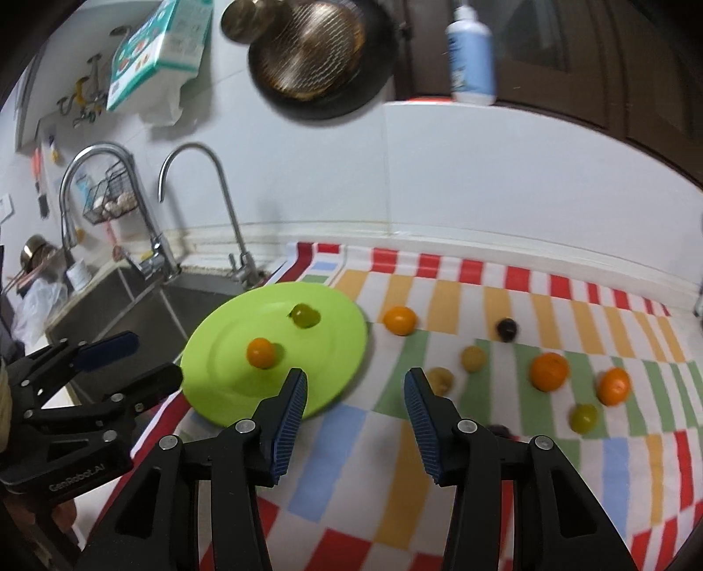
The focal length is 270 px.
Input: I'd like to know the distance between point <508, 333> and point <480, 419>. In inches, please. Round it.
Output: Around 4 inches.
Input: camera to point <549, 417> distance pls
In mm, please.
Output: Around 189 millimetres.
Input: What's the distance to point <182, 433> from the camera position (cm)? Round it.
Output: Around 21 centimetres.
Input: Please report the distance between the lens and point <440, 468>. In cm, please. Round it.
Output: Around 6 centimetres.
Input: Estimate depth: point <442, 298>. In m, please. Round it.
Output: Around 0.35 metres.
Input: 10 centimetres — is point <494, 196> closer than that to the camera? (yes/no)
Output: No.
